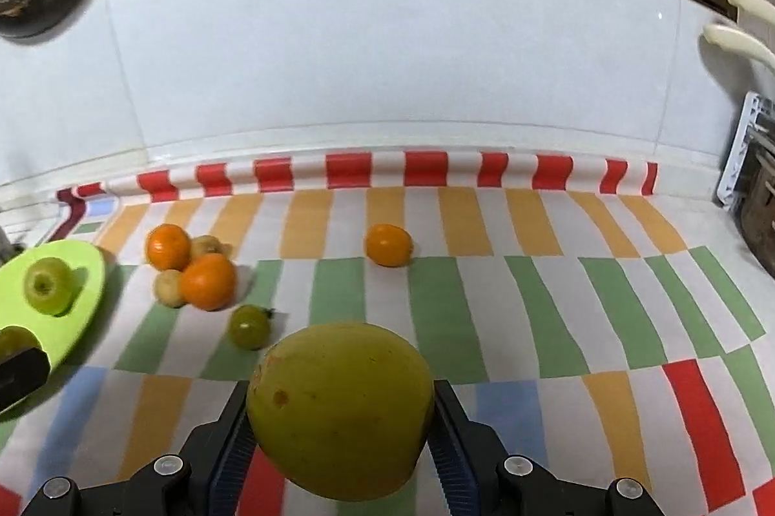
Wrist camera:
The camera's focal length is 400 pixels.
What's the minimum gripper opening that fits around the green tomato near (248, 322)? 2.7 centimeters.
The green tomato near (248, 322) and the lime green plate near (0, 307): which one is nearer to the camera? The green tomato.
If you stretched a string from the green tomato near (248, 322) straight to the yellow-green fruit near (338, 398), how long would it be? 16.9 centimeters.
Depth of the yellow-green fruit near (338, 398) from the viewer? 8.2 centimeters.
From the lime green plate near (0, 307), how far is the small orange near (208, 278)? 26.3 centimeters.
